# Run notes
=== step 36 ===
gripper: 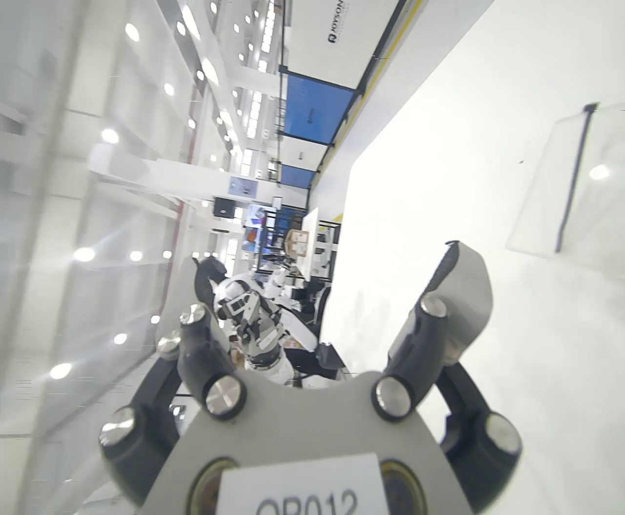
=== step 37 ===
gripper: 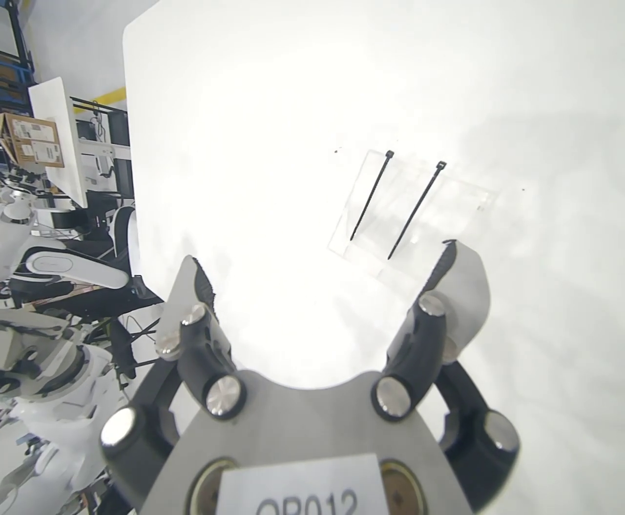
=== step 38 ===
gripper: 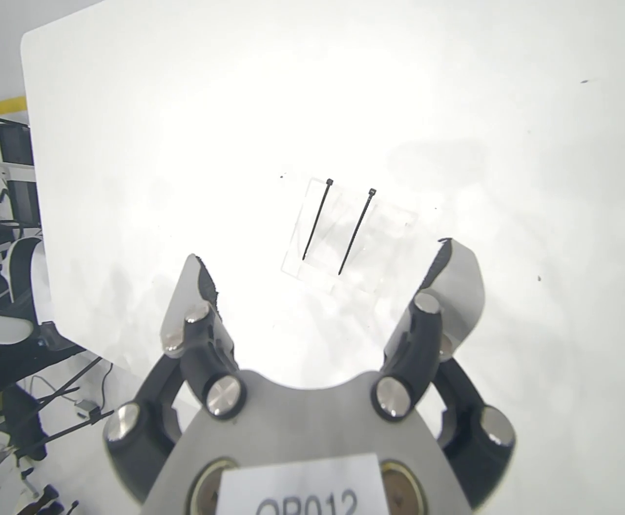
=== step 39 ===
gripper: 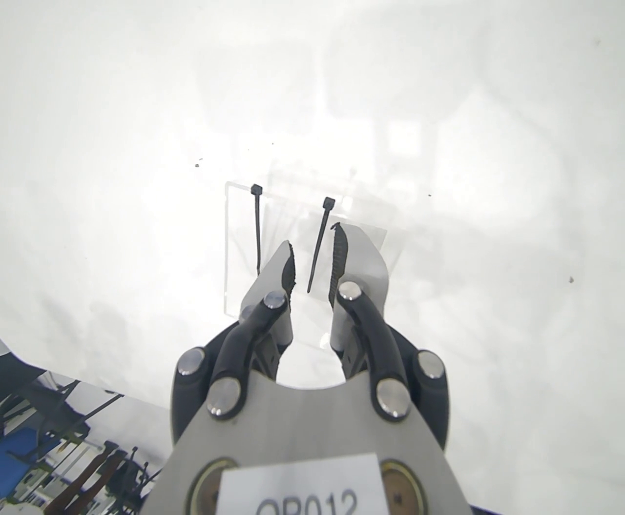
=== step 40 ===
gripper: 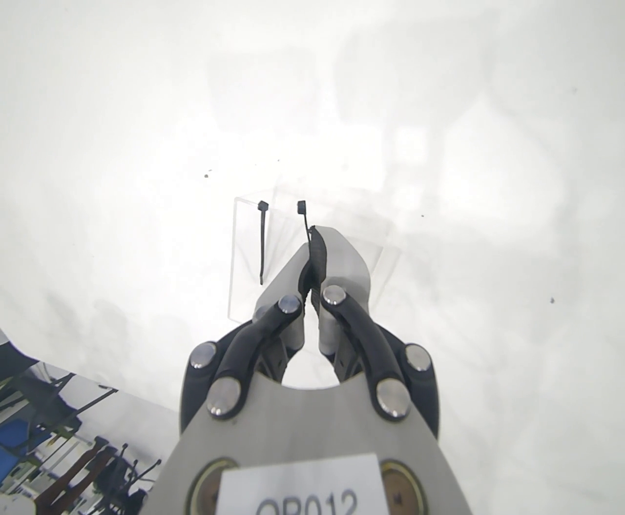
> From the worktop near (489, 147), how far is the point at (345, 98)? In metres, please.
About 0.08 meters.
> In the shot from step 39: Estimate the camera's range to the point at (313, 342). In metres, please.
About 0.20 meters.
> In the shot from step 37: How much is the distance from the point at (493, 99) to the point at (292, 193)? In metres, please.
About 0.19 meters.
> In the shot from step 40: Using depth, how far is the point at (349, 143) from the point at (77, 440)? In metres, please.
About 5.90 meters.
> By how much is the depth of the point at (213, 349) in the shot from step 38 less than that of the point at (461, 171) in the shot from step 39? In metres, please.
0.05 meters.
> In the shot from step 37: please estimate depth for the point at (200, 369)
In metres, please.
About 0.06 meters.
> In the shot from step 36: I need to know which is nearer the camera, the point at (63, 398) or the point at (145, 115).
The point at (63, 398).
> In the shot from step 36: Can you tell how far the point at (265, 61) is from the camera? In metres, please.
About 5.42 meters.
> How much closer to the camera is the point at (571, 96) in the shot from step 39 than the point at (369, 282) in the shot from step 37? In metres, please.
0.14 meters.
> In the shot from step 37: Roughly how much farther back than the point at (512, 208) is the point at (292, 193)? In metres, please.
About 0.11 meters.
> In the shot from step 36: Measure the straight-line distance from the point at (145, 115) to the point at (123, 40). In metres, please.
About 1.16 meters.
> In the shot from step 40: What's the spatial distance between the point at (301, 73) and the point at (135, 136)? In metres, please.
About 0.14 meters.
